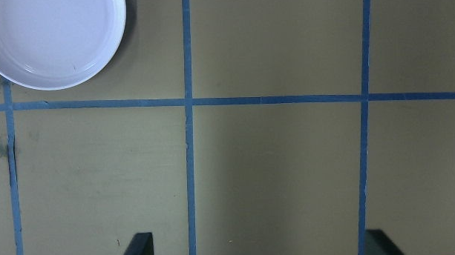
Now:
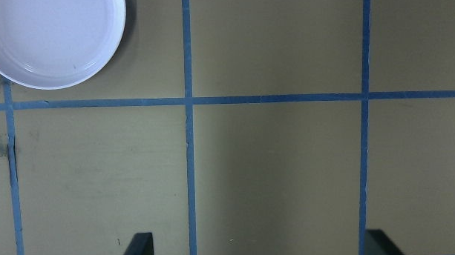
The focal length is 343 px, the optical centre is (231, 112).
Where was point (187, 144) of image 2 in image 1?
[187, 145]
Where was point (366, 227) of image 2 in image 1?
[365, 227]
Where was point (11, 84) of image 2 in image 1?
[11, 84]
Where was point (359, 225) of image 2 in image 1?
[358, 227]
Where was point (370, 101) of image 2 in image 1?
[369, 102]
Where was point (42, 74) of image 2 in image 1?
[42, 75]
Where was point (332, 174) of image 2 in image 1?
[331, 175]
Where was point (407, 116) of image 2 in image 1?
[407, 117]
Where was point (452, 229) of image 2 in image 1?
[451, 230]
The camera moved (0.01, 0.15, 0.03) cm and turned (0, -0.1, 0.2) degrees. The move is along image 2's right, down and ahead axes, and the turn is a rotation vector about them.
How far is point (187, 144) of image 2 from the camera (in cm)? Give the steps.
Match in image 1: (187, 145)
Lens distortion: small
With the camera's turn undone = (187, 145) rotated by (0, 0.1, -0.2) degrees = (188, 145)
Disparity in x = 188 - 187 = 1 px, too small to triangulate
Estimated depth ≈ 47.2 cm
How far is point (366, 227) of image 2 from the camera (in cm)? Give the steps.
Match in image 1: (365, 227)
Lens distortion: small
With the camera's turn undone = (365, 227) rotated by (0, 0.1, -0.2) degrees = (366, 227)
Disparity in x = 366 - 366 = 0 px, too small to triangulate
Estimated depth ≈ 48.9 cm
